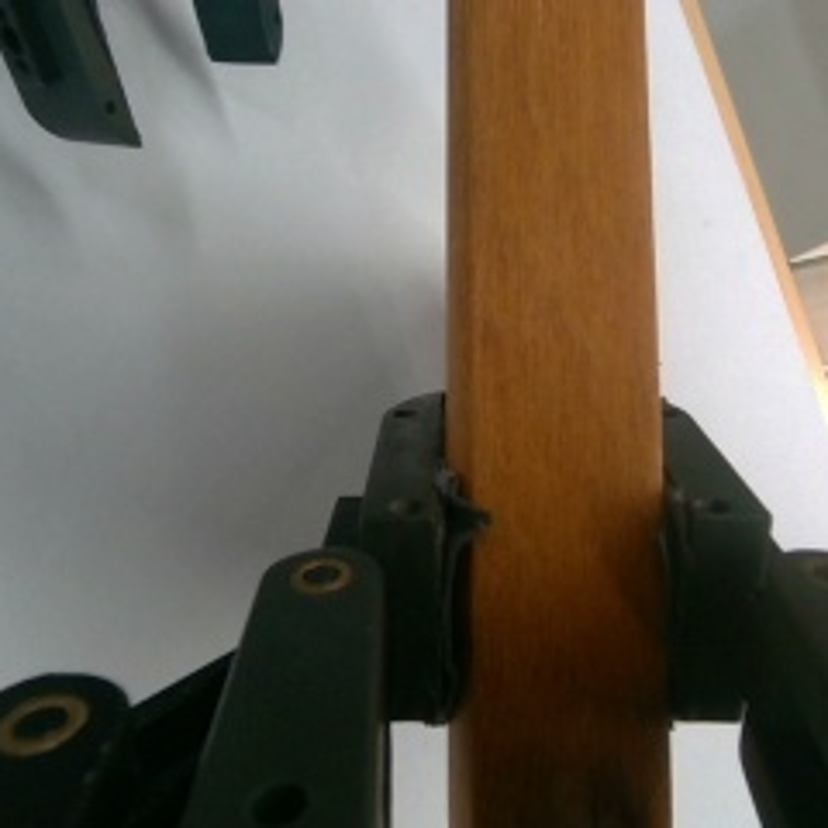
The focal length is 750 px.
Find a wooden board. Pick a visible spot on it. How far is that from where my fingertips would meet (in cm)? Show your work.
Where the fingertips would meet: pixel (527, 457), depth ~ 11.2 cm
Wooden board: pixel (557, 733), depth ~ 8.0 cm
Ahead = object depth - fingertip depth = 8.0 - 11.2 = -3.2 cm
Right of the fingertips ~ 0.1 cm
Down from the fingertips ~ 2.8 cm
Distance = sqrt(ahead**2 + right**2 + down**2) = sqrt((-3.2)**2 + 0.1**2 + 2.8**2) = 4.3 cm
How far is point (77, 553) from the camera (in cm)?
17.6
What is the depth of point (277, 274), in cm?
22.7
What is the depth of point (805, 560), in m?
0.076
